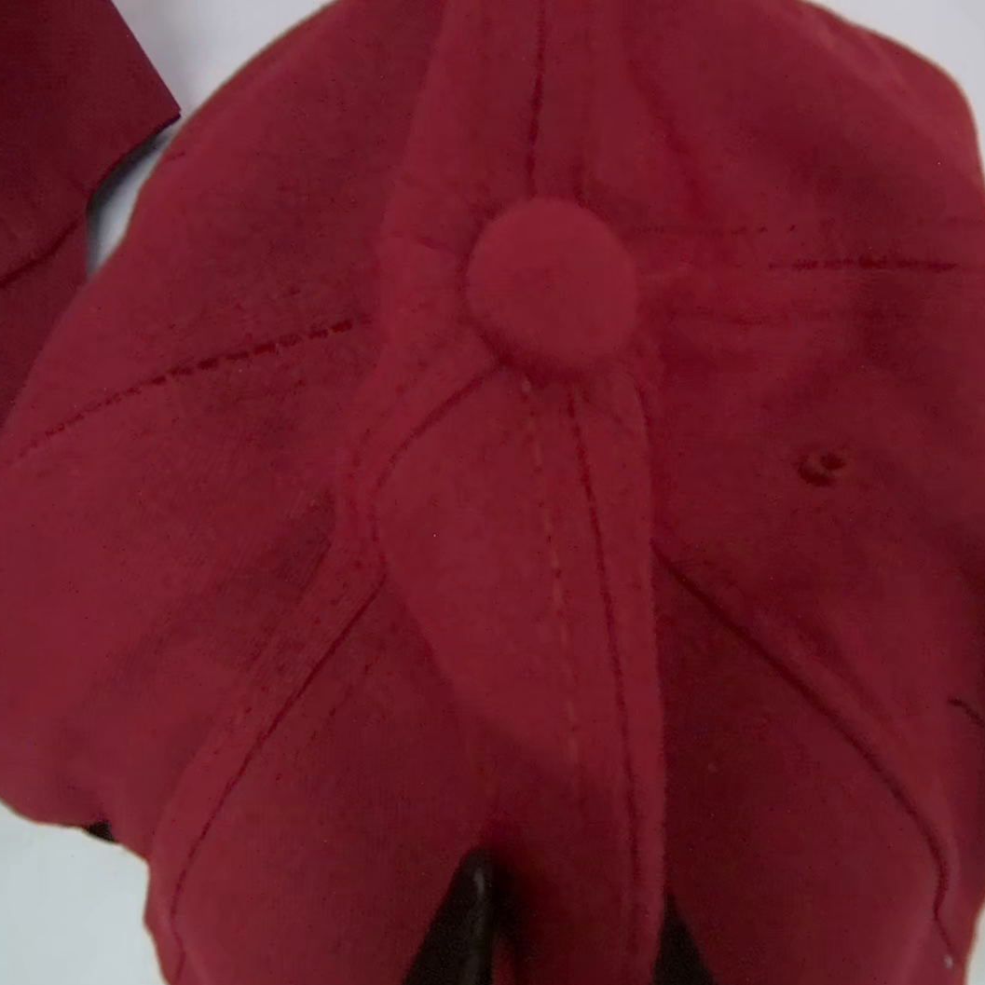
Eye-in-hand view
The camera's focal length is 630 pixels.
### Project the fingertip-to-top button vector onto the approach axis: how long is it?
1.6 cm

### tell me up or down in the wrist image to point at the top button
Up

